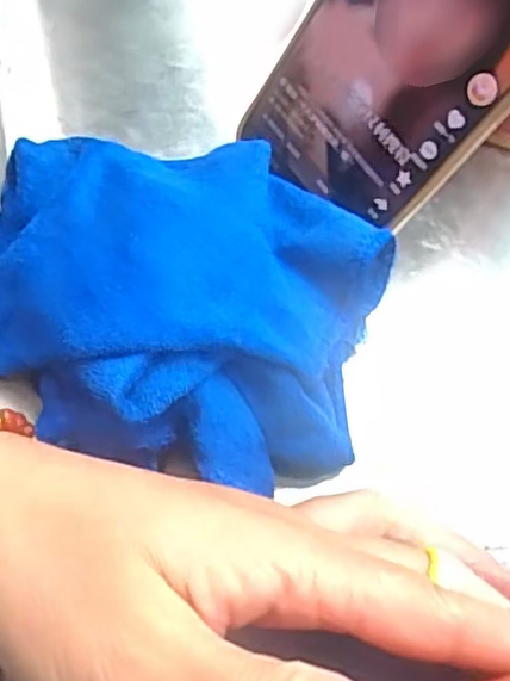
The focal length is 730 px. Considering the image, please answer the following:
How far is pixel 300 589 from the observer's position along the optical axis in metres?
0.17

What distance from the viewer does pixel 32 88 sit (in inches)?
11.91

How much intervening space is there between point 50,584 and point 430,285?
30.7cm

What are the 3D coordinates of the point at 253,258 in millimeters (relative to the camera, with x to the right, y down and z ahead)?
(-1, -26, 230)

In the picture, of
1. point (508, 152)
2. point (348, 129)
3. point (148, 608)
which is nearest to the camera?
point (148, 608)

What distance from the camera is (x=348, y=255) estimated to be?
24.4cm

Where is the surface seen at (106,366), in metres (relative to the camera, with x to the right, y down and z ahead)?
(-0.045, 0.008, 0.217)

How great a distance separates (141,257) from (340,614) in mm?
120

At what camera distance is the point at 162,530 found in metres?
0.16

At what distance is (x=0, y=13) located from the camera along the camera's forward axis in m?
0.32

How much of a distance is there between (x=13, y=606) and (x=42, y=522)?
1.8cm

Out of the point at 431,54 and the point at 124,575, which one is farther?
the point at 431,54

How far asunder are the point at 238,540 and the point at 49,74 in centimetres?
22.8

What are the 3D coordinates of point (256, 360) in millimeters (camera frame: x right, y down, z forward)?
(0, 6, 223)

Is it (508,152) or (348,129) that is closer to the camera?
(348,129)

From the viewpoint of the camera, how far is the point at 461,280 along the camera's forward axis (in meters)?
0.42

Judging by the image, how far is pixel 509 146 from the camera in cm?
29.8

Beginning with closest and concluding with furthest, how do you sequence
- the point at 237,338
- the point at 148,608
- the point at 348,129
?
the point at 148,608 → the point at 237,338 → the point at 348,129

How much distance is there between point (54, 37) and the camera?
0.32 m

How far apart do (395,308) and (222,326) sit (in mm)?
211

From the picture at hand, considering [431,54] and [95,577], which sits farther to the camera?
[431,54]

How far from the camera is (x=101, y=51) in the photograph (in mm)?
315

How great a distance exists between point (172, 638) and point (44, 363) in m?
0.11
